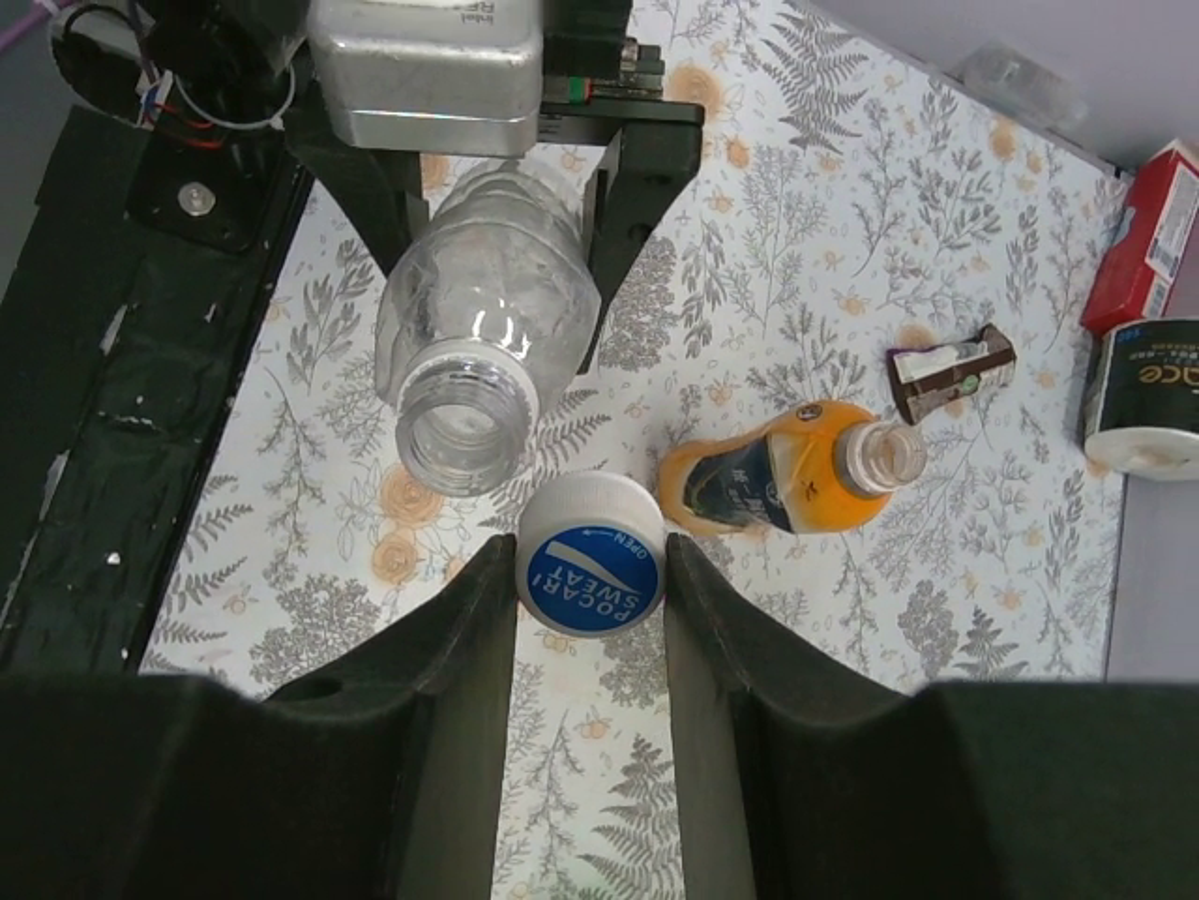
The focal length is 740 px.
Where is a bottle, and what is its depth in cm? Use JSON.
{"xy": [821, 467], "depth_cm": 33.7}
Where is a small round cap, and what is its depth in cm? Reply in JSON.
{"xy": [592, 525], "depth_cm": 13.0}
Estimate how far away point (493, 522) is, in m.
0.470
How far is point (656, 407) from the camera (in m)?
0.514
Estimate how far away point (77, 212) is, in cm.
41.4
